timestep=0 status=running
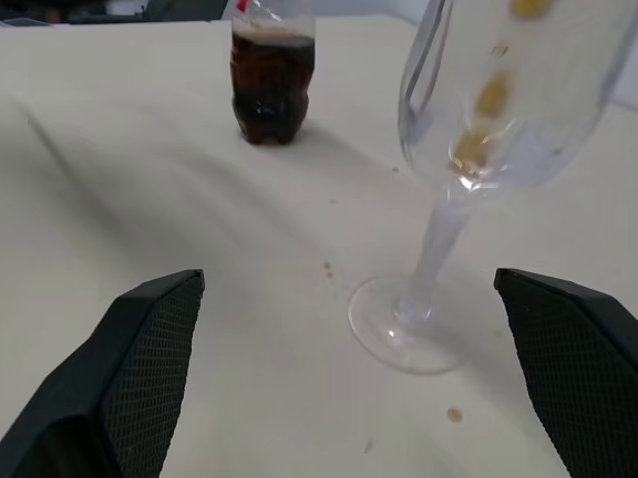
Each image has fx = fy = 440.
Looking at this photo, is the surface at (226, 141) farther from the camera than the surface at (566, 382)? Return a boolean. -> True
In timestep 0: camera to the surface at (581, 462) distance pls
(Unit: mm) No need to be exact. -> Close to 73 mm.
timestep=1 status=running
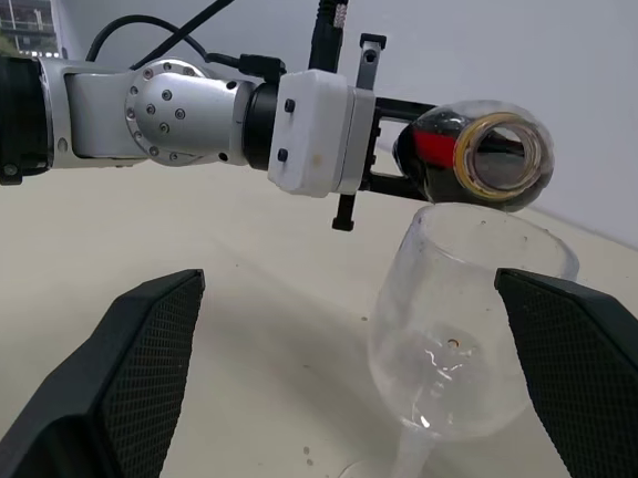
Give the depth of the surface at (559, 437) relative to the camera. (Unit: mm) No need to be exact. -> Roughly 79 mm.
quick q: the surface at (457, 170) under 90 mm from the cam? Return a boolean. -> False
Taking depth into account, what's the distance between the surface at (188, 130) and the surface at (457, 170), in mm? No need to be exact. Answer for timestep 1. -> Straight line: 139 mm.
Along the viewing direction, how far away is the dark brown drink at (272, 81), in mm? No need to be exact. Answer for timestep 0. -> The depth is 339 mm.
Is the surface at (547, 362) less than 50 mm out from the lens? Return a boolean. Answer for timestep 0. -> False
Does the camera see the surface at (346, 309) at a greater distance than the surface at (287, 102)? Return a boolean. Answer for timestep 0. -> False
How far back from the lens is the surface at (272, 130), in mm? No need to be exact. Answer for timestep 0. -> Depth: 363 mm.
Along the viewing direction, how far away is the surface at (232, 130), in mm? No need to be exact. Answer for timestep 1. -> Estimated at 230 mm.
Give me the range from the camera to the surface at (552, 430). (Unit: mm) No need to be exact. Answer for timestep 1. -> It's roughly 82 mm from the lens.
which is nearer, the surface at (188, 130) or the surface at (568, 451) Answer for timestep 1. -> It looks like the surface at (568, 451) is nearer.
